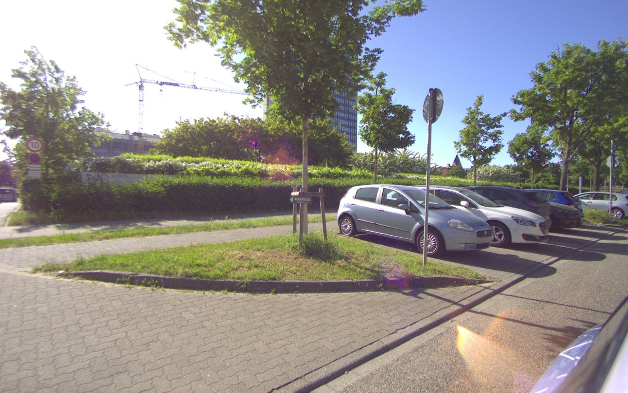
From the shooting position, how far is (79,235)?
23.7ft

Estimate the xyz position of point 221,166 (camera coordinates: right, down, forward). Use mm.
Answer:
(-5014, -1438, 18530)

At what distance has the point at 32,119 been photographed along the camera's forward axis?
611 inches

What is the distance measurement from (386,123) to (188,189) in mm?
8122

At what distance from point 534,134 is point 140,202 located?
28156 millimetres

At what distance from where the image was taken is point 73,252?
19.5ft

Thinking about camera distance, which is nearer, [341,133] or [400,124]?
[400,124]

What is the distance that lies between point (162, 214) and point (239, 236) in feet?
16.5

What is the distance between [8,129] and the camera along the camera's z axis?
1455cm

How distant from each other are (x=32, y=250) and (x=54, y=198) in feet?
17.0

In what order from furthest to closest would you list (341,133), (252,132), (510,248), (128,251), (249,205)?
(341,133), (252,132), (249,205), (510,248), (128,251)

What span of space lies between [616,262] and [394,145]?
805 centimetres

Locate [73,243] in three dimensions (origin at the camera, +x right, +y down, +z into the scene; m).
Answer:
(-4.80, 0.98, 6.58)

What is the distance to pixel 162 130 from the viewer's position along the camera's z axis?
31.0 meters

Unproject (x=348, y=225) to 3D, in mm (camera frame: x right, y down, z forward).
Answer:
(1067, 873, 8998)

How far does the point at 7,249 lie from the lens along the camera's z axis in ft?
19.7

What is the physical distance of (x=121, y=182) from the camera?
12.5 metres

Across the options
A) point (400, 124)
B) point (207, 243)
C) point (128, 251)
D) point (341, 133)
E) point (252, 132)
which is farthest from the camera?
point (341, 133)

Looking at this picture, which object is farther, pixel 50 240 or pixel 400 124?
pixel 400 124

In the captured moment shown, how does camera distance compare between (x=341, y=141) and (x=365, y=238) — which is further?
(x=341, y=141)

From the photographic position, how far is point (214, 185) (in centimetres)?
1311

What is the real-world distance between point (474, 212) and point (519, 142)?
2417 cm

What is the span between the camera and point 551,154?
2636cm
